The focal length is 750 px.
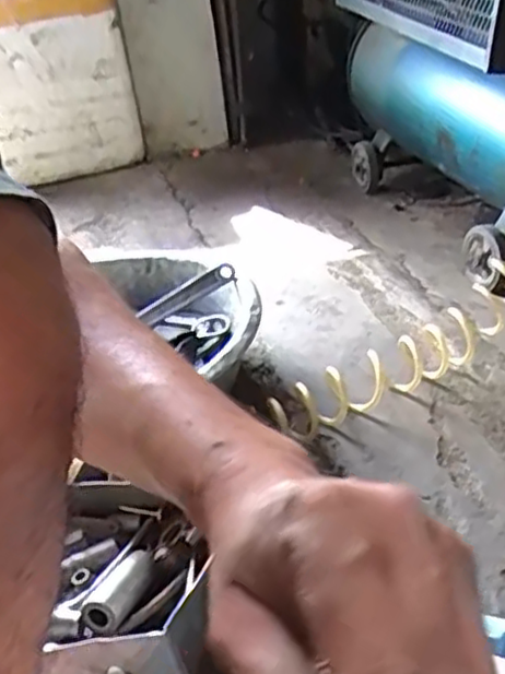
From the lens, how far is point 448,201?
4.953 ft

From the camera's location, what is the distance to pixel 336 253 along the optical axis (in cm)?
134.0

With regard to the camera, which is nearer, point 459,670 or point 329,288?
point 459,670

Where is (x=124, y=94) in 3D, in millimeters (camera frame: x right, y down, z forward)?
(-282, -540, 1758)

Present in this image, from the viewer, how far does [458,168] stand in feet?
4.19

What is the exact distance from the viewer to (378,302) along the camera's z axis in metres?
1.18

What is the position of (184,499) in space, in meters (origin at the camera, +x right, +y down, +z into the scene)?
(-0.028, 0.067, 0.307)

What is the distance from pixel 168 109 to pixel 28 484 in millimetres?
1643

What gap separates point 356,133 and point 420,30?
540 millimetres

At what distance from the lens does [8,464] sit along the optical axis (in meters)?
0.25

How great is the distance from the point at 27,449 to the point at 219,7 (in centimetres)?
168.3

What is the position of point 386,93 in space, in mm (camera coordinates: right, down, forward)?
(259, -463, 1447)

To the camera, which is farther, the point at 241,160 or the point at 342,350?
the point at 241,160

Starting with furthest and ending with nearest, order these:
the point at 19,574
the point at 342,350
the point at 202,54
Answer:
the point at 202,54, the point at 342,350, the point at 19,574

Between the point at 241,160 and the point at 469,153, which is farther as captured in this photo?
the point at 241,160

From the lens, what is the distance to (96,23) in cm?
167.9

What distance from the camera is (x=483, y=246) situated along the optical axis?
117.6 centimetres

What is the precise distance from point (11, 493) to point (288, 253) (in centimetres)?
113.9

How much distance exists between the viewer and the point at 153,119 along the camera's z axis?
1.81 m

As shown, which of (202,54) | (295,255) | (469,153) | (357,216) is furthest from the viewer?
(202,54)

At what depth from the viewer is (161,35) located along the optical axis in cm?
170.6

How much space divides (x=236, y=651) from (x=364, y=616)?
0.05m

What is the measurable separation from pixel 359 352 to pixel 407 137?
0.57 meters
